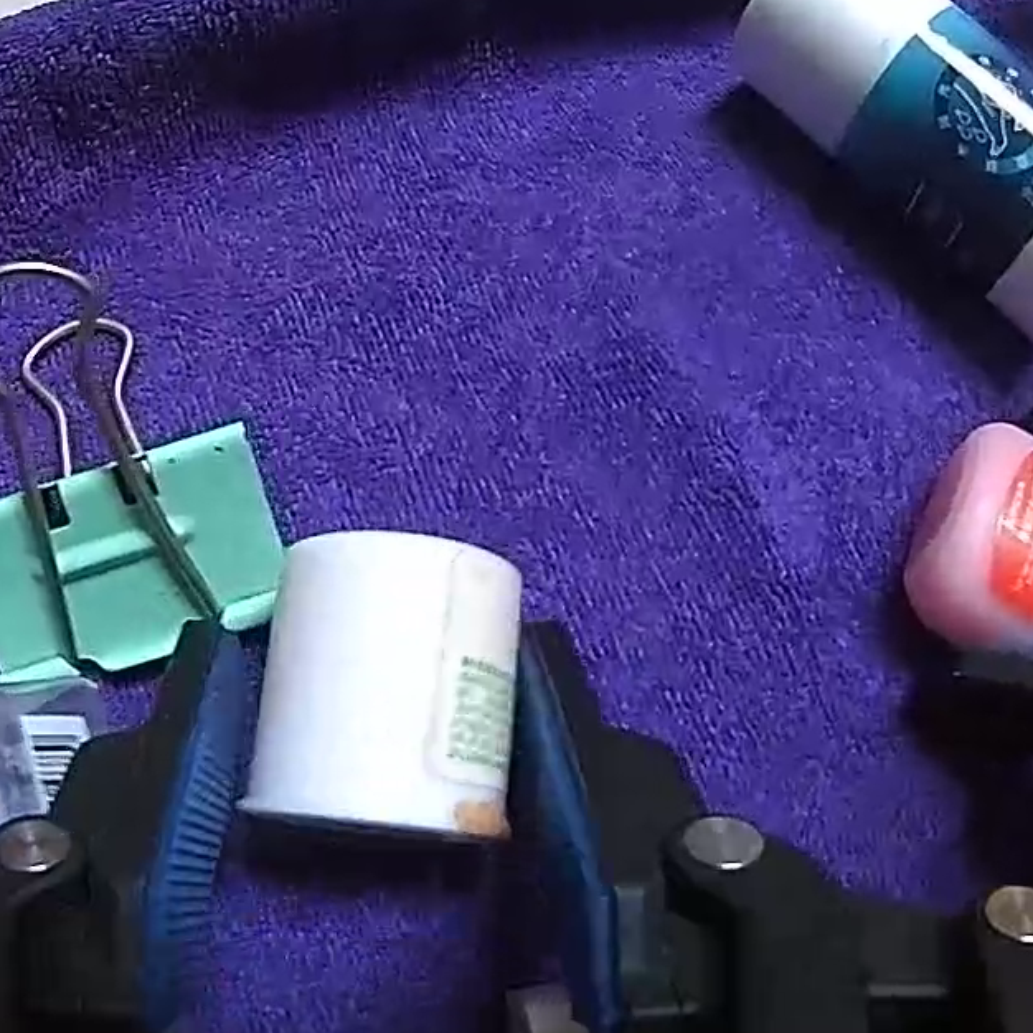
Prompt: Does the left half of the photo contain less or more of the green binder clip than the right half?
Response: more

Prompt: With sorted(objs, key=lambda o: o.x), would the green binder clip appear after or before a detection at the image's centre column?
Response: before

